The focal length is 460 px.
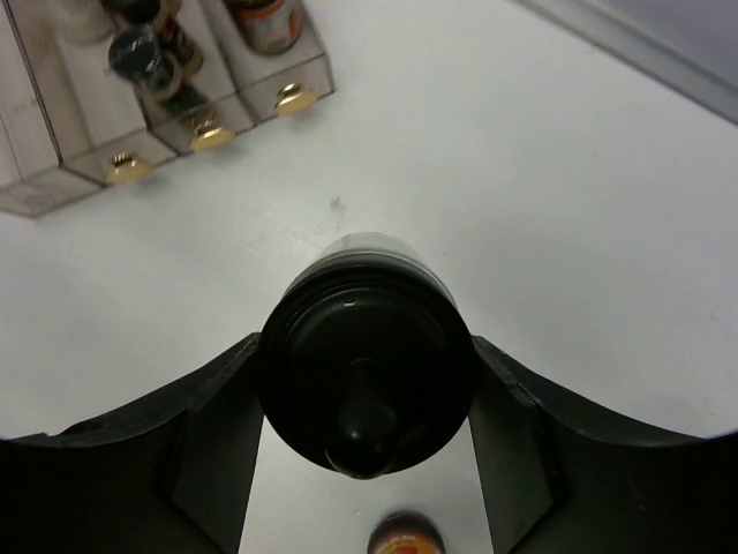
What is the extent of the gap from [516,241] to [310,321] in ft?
1.052

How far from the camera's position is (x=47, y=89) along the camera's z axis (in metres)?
0.405

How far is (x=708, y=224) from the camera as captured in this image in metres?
0.398

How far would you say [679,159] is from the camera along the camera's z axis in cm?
40.1

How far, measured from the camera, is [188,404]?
84 mm

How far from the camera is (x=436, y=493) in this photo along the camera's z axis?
0.393 m

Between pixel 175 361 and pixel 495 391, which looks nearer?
pixel 495 391

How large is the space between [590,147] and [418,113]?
15.8 centimetres

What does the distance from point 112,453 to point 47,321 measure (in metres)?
0.439

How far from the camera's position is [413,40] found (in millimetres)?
414

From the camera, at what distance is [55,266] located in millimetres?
415

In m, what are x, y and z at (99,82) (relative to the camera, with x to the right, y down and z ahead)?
(-0.248, -0.180, 0.419)

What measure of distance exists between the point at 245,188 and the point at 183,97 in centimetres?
9.0

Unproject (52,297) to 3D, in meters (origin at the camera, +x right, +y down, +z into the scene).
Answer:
(-0.288, 0.020, 0.413)

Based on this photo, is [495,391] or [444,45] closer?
[495,391]

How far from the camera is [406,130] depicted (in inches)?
16.16
